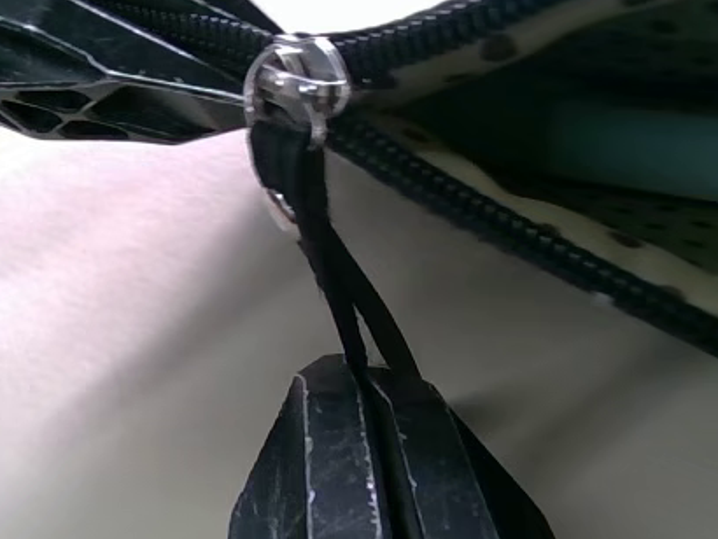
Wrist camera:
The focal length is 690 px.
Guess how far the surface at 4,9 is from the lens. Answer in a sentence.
The camera is 0.088m from the surface at 4,9.
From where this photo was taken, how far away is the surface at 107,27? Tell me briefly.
Roughly 0.086m from the viewpoint.
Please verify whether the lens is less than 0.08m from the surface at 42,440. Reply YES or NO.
NO
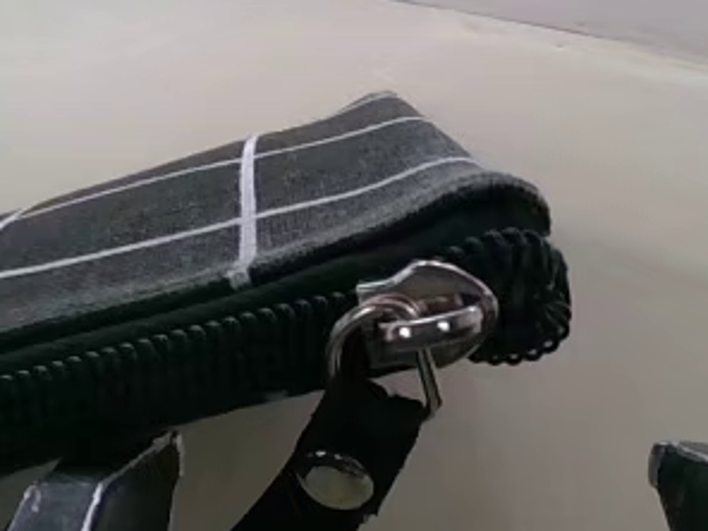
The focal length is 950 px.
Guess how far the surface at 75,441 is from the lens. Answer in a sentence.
The camera is 0.094m from the surface at 75,441.
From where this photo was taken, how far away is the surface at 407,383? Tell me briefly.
Roughly 0.105m from the viewpoint.
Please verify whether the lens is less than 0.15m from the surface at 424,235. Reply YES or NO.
YES
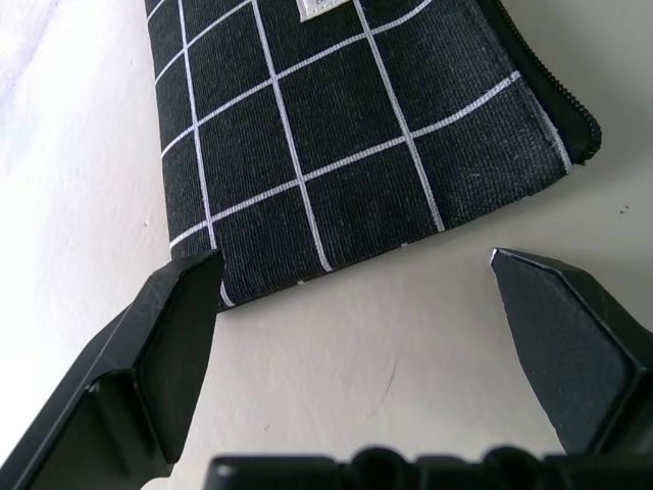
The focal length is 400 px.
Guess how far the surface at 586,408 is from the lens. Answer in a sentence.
The camera is 0.068m from the surface at 586,408.
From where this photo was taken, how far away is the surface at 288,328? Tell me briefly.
Roughly 0.129m from the viewpoint.
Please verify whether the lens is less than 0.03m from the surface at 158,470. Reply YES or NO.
NO
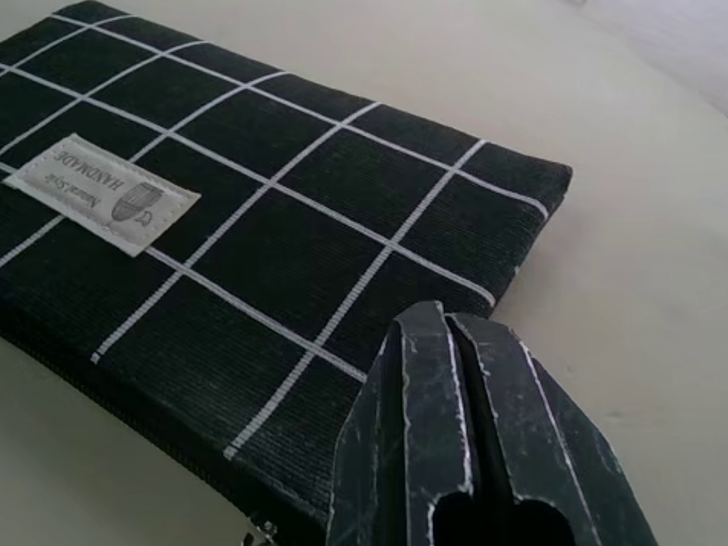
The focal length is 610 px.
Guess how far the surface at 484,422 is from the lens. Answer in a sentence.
The camera is 0.064m from the surface at 484,422.
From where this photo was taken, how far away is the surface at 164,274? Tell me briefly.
Roughly 0.149m from the viewpoint.
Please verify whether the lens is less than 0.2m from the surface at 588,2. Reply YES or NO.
NO
